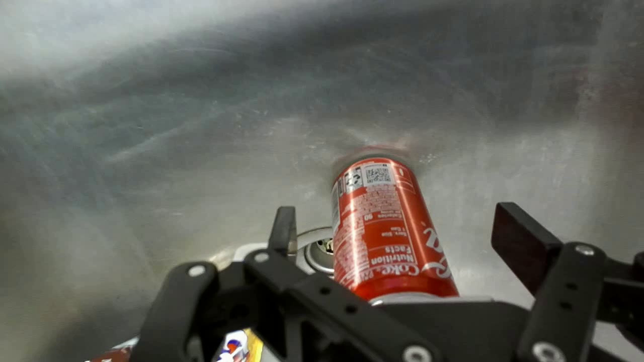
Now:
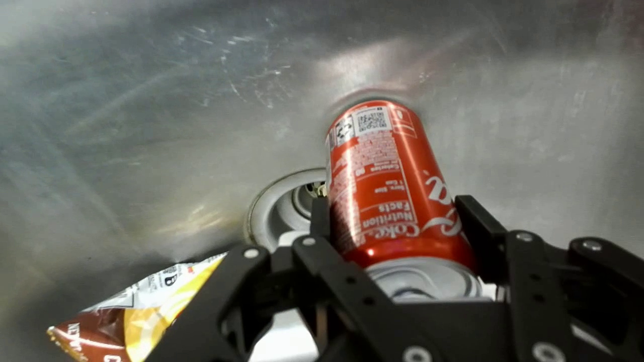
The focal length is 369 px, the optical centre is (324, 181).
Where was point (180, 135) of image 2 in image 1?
[217, 188]
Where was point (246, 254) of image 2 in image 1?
on the gripper
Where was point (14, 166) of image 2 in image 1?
[73, 211]
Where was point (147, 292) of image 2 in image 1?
hidden
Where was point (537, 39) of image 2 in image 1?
[515, 121]
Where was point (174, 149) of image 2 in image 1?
[210, 200]
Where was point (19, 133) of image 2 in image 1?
[83, 184]
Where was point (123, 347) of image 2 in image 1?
out of view
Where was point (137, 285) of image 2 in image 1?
hidden
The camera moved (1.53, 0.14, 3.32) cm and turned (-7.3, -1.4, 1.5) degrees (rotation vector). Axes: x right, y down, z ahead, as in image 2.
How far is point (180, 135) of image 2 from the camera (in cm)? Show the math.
Match in image 1: (217, 188)
Lens distortion: small
Corrected for the turn = (217, 188) rotated by (7.3, 1.4, -1.5) degrees = (226, 144)
Parallax in x = 226 - 180 = 46 px
Pixels from centre = 226 - 324 = -98 px
Depth = (focal length * move right - pixels from centre * move ahead) / parallax = (369 * 1.53 - (-98) * 3.32) / 46 = (564.57 - (-325.36)) / 46 = 889.93 / 46 = 19.3 cm
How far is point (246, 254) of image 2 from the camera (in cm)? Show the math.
Match in image 1: it moves with the camera, so can't triangulate
Depth by eye ≈ 11.5 cm
